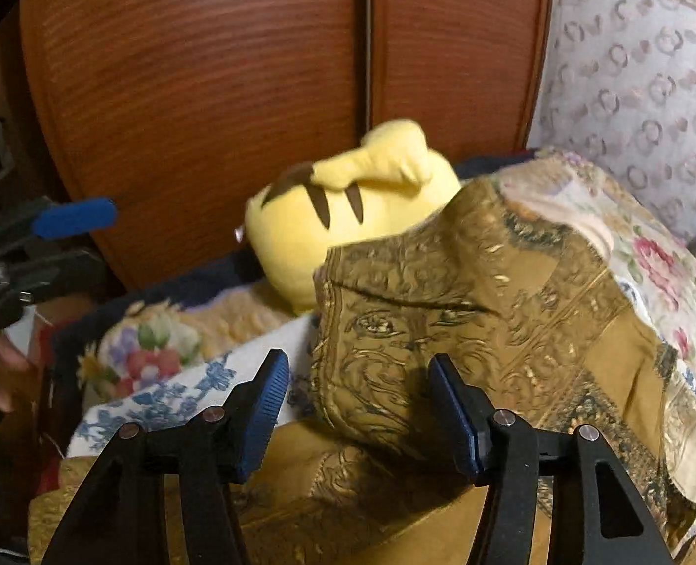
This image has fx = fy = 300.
How far from the camera would you say the spot at pixel (329,269) is?
=> In camera coordinates, the spot at pixel (329,269) has a depth of 18.8 cm.
How far from the camera would you say the spot at pixel (149,333) is?
=> In camera coordinates, the spot at pixel (149,333) has a depth of 48.1 cm.
How far from the camera would you say the brown-gold patterned garment at (465,296) is?
=> In camera coordinates, the brown-gold patterned garment at (465,296) has a depth of 14.0 cm.
How far from the camera would you say the spot at pixel (123,404) is?
=> In camera coordinates, the spot at pixel (123,404) has a depth of 15.1 cm.
How far from the camera would you say the spot at pixel (359,347) is?
=> In camera coordinates, the spot at pixel (359,347) has a depth of 13.7 cm.
How far from the camera would you say the spot at pixel (156,352) is?
=> In camera coordinates, the spot at pixel (156,352) has a depth of 46.5 cm.
What depth does the camera see the spot at pixel (433,282) at?
=> From where the picture was taken, the spot at pixel (433,282) is about 15.4 cm away.
What depth does the camera see the spot at pixel (276,75) at?
=> The picture puts the spot at pixel (276,75) at a depth of 48.3 cm.
